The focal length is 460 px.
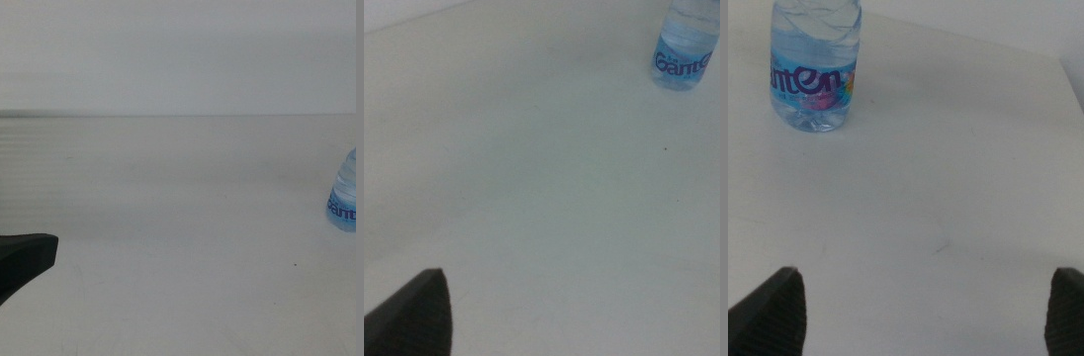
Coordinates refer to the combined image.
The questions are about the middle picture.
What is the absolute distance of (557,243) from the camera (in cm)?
42.8

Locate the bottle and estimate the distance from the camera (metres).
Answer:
[686,41], 0.484 metres

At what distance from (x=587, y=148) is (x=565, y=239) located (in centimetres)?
11.5

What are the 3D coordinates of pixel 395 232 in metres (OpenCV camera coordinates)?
(-0.132, 0.050, 0.433)

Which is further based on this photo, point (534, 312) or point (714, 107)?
point (714, 107)

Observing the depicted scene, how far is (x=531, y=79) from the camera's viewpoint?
0.563 metres

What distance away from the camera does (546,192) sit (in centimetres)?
46.2

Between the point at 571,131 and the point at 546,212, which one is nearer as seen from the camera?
the point at 546,212

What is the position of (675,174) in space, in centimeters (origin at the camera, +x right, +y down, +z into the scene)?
(14.1, -0.4, 47.8)

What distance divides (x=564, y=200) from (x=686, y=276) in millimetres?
136

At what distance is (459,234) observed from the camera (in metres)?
0.432

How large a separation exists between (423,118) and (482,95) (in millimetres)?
72

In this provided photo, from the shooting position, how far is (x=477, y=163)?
48.3 centimetres

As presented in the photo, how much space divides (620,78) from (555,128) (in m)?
0.120

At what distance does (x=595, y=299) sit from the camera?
395mm

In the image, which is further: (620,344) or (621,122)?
(621,122)

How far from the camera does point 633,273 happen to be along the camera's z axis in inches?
16.12

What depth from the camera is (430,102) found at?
53.6 cm
